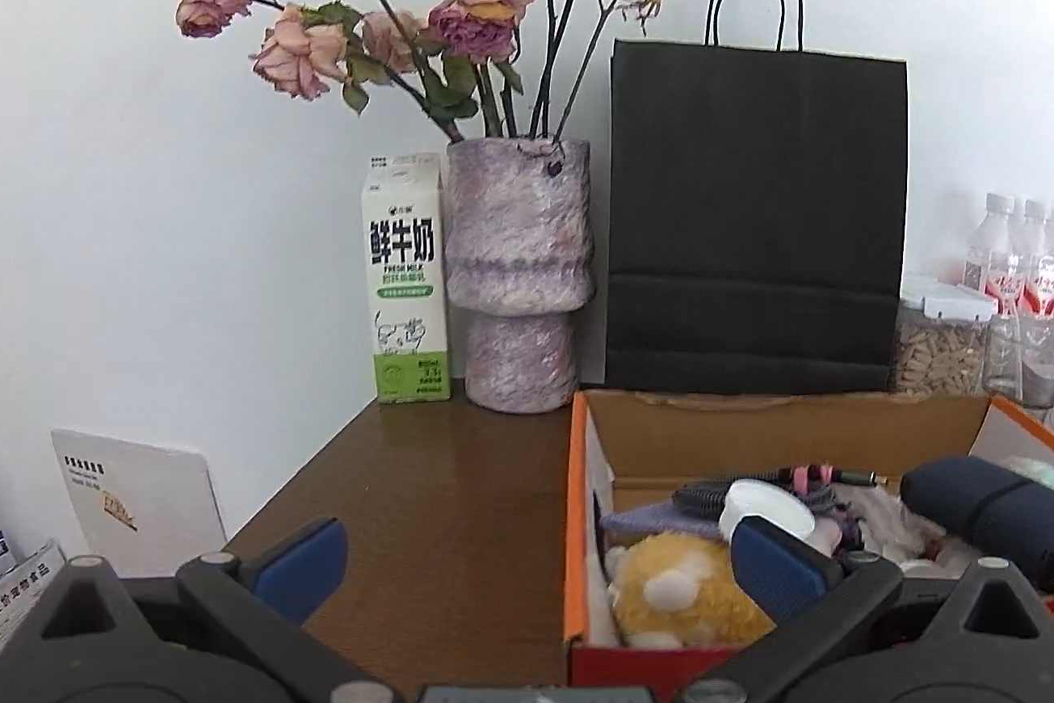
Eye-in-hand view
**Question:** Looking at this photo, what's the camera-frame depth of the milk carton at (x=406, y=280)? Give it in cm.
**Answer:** 53.5 centimetres

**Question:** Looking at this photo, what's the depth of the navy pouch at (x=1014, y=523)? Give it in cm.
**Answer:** 21.2 centimetres

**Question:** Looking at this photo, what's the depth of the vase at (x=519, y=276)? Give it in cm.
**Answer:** 48.9 centimetres

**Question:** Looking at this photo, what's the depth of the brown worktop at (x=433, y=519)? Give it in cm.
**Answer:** 38.0 centimetres

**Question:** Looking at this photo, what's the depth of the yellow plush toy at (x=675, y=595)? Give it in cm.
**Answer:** 23.3 centimetres

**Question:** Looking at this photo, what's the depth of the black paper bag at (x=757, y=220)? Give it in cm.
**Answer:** 45.7 centimetres

